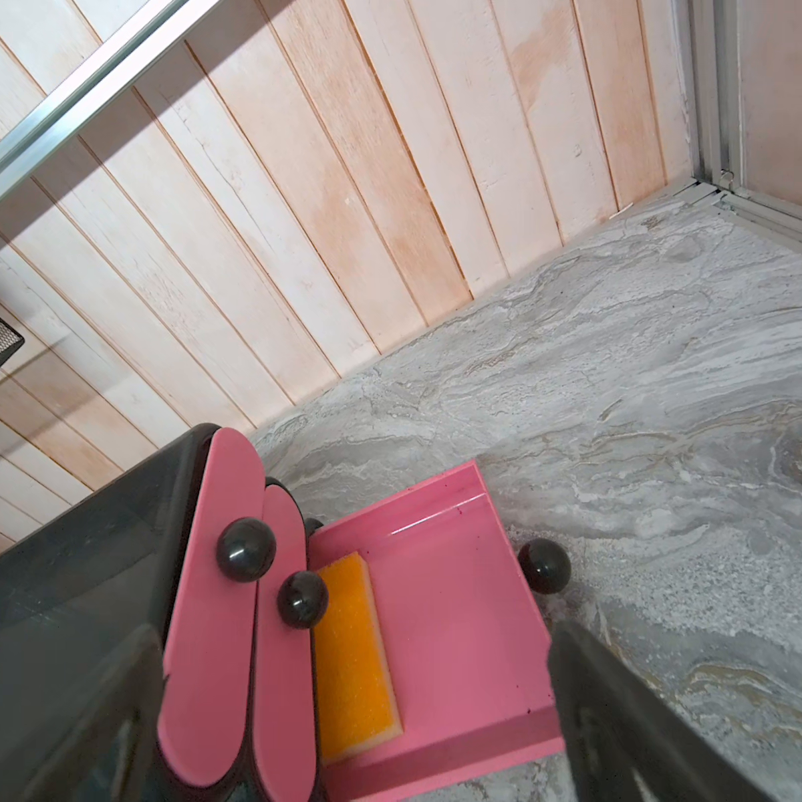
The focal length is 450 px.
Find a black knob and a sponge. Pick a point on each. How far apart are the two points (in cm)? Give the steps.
Black knob: at (247, 541), depth ≈ 23.7 cm
Sponge: at (358, 716), depth ≈ 27.7 cm
Offset across the image ≈ 12.8 cm
Depth offset = 27.7 − 23.7 = 4.0 cm
Distance = √(offset across the image² + depth offset²) = √(12.8² + 4.0²) = 13.4 cm
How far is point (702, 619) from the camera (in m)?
0.245
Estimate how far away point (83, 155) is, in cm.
47.0
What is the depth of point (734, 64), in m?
0.418
